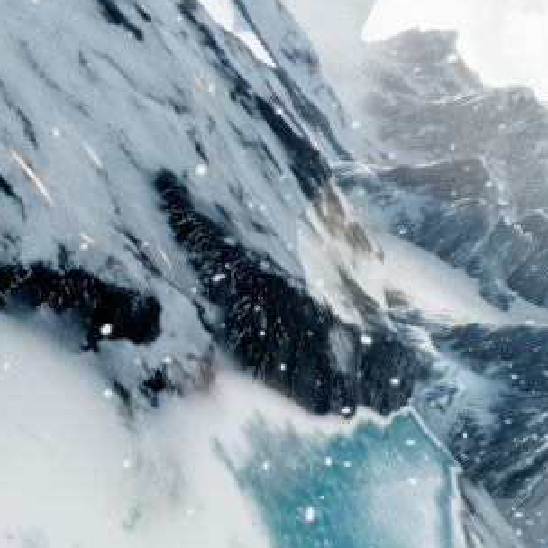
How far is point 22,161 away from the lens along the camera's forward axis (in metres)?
7.06

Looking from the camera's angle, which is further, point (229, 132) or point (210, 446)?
point (229, 132)

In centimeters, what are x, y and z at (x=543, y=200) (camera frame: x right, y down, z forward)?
(3488, -920, 7321)

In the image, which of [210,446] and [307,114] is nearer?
[210,446]

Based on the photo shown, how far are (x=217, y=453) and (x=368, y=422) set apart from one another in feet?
22.9

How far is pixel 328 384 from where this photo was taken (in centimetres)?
1154

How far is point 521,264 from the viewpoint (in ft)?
120

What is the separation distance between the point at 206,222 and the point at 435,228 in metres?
23.4

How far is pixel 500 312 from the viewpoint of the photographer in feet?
101

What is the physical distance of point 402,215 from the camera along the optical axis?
31243 mm

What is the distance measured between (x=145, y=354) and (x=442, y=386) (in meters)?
14.4

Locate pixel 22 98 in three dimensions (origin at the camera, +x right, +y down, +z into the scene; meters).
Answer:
(-3.33, -2.31, 8.21)

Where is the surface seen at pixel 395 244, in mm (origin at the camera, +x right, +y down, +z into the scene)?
(6362, -1440, 29637)

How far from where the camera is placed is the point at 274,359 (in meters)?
10.1

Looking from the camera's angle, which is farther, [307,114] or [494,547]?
[307,114]

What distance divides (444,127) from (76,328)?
7642 centimetres

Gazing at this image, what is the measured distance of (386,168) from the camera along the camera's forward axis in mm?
34328

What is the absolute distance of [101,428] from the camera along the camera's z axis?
5.91 metres

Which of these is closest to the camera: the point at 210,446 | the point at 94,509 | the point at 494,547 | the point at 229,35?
the point at 94,509

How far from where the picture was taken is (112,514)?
5418 mm

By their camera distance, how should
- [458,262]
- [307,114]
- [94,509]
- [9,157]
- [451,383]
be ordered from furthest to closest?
[307,114]
[458,262]
[451,383]
[9,157]
[94,509]

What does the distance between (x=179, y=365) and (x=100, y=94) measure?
5411mm

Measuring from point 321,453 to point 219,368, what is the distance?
3.15 m
